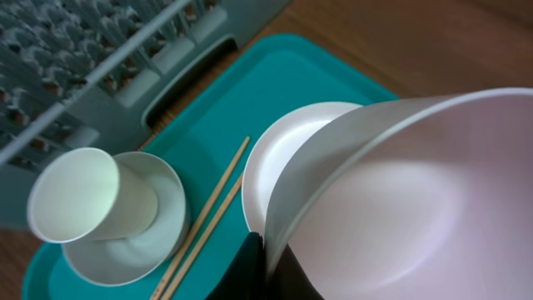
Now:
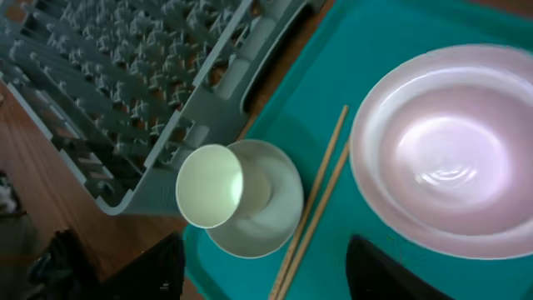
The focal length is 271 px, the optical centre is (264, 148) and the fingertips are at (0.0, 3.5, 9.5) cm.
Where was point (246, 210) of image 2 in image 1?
[121, 229]
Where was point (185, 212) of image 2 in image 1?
[36, 220]
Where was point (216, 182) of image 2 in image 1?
[86, 192]
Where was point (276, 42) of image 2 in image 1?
[192, 63]
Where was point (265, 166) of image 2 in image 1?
[156, 185]
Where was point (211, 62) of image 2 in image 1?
[115, 62]
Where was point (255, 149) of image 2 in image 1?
[149, 165]
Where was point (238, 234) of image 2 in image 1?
[105, 258]
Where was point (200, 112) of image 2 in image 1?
[91, 112]
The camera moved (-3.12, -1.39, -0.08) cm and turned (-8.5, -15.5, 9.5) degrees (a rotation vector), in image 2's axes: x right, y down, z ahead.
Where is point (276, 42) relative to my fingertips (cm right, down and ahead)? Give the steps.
In image 1: (192, 63)
Lens distortion: small
With the camera's turn undone = (192, 63) rotated by (8.5, 15.5, -9.5) degrees = (248, 29)
Shift in x = 248 - 276 = -28 px
Pixels from centre = 248 - 264 = -16 px
Depth = (focal length · move right - pixels from centre · move ahead) / shift = (271 · (-3.12) - (-16) · (-0.08)) / (-28) = (-845.52 - 1.28) / (-28) = -846.8 / (-28) = 30.2 cm
Right of the camera = (x - centre x) · depth / focal length = (276 - 264) · 30.2 / 271 = 1.3 cm
Down from the camera = (y - centre y) · depth / focal length = (42 - 148) · 30.2 / 271 = -11.8 cm
Offset = (right, down, depth) - fingertips = (1.3, -11.8, 30.2) - (0.0, 3.5, 9.5) = (1.3, -15.3, 20.7) cm
Between the fingers? no
